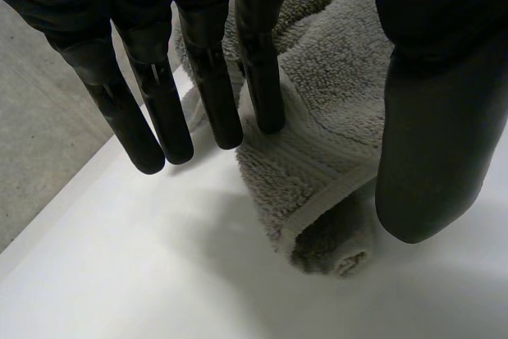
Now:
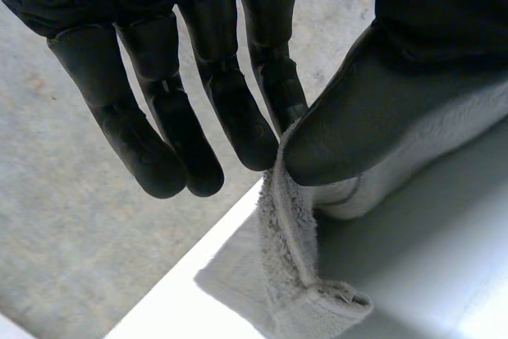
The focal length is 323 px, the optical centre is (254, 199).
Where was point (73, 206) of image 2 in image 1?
out of view
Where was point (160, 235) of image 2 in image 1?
out of view
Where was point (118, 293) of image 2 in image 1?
out of view
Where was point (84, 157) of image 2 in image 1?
out of view
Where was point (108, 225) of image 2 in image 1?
out of view
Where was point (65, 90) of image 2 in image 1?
out of view
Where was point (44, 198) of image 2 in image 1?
out of view
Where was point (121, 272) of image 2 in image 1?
out of view
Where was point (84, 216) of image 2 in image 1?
out of view
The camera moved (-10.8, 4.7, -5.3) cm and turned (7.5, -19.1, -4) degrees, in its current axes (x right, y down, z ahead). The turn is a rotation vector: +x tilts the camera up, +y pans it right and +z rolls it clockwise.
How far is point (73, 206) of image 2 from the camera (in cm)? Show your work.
Match in image 1: out of view, so can't triangulate
Depth ≈ 58.7 cm
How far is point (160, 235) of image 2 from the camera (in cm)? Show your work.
Match in image 1: out of view, so can't triangulate
Depth ≈ 64.1 cm
